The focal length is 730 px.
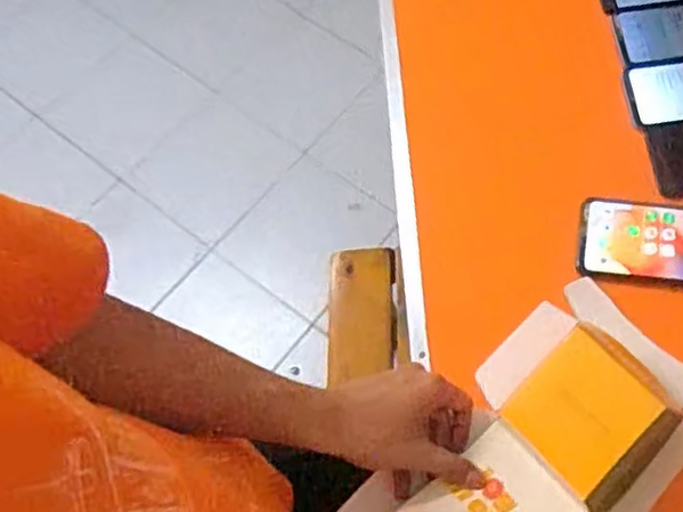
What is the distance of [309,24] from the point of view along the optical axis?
6.318ft

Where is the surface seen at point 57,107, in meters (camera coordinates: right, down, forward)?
(-0.658, -0.377, 2.012)

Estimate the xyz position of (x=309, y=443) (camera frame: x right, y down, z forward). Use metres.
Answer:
(-0.015, 0.132, 0.565)

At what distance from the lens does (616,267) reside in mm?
628

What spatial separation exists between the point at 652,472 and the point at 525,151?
651 millimetres

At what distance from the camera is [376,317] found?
1.176 meters

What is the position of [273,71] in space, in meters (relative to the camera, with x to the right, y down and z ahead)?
(-0.157, -0.487, 1.977)

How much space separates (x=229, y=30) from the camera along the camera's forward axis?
1.990 m

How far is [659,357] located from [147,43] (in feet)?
5.589

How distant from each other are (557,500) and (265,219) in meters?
1.265

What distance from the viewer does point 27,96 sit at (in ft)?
6.571

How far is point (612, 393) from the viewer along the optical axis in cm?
50.6

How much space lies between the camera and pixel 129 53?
1989mm

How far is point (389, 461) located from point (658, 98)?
1.386ft

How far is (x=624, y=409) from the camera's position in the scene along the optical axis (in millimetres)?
502

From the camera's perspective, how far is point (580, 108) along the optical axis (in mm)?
1047

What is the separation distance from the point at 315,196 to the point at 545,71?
76.2cm
